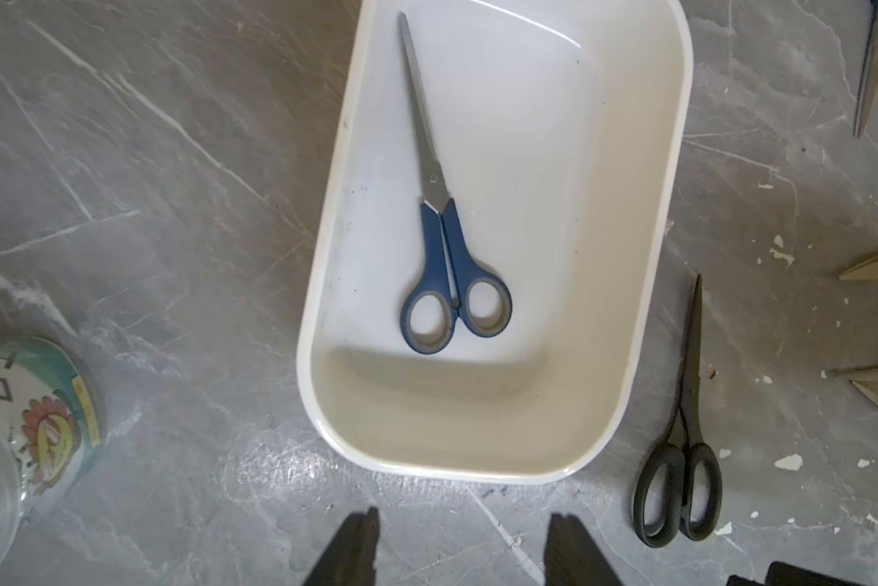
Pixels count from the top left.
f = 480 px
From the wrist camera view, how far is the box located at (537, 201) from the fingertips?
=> approx. 0.22 metres
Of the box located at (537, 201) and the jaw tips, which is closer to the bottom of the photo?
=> the jaw tips
